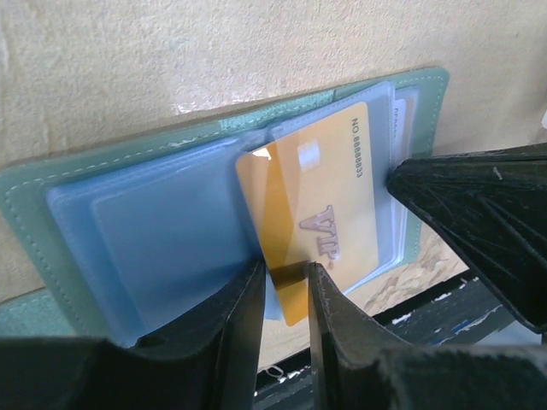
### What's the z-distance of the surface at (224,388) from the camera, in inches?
Approximately 2.5 in.

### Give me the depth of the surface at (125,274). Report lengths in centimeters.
12.1 cm, roughly.

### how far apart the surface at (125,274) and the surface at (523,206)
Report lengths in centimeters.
Somewhere around 13.6 cm.

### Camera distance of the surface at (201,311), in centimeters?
9.3 cm from the camera.

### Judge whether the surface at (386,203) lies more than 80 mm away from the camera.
Yes.

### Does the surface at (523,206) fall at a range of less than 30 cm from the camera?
Yes.

